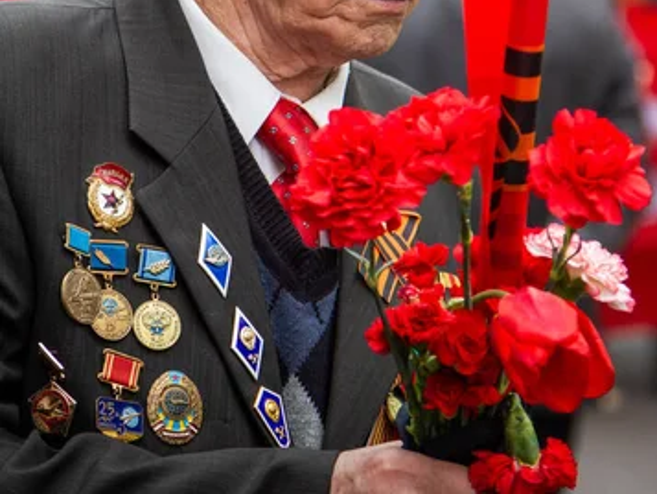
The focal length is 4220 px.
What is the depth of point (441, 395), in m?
4.742
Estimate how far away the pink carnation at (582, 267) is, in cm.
485.2
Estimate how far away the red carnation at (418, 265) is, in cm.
496.1
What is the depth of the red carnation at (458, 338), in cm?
468.0
